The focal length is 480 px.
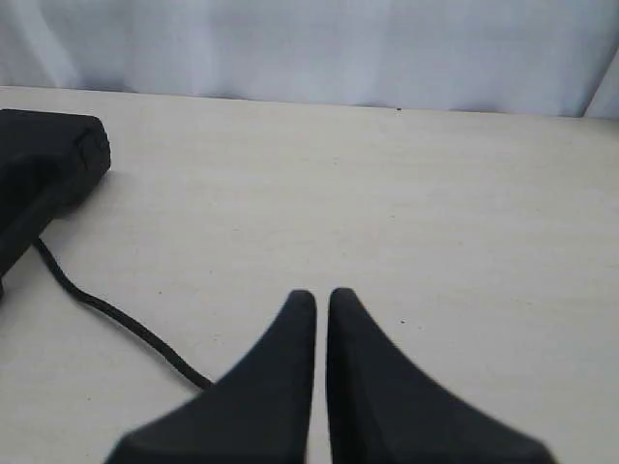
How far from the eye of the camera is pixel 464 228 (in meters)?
0.413

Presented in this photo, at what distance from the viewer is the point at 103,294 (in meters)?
0.330

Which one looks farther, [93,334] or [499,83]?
[499,83]

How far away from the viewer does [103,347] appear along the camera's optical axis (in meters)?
0.291

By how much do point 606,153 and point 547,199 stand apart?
15.6cm

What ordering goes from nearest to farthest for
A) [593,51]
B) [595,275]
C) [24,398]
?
1. [24,398]
2. [595,275]
3. [593,51]

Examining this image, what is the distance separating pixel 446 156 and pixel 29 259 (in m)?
0.404

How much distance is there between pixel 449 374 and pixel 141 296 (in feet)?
0.681

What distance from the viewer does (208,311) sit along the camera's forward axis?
0.319m

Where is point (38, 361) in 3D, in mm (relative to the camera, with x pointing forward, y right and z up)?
(281, -158, -86)

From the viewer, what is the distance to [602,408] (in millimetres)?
277

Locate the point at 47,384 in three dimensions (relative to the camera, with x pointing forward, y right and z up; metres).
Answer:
(0.269, -0.145, -0.096)

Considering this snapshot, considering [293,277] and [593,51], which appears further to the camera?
[593,51]

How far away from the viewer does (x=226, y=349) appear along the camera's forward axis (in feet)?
0.969

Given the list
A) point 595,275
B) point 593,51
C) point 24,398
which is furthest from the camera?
point 593,51

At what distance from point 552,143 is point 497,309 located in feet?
1.024

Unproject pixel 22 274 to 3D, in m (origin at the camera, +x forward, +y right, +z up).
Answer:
(0.337, -0.200, -0.043)

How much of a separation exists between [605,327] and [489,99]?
0.363m

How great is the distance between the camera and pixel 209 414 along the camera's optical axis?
2.48 inches

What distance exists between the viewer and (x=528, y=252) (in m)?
0.392

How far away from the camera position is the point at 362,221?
1.354ft

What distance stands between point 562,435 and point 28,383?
0.970 ft

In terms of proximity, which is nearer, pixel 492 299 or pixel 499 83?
pixel 492 299
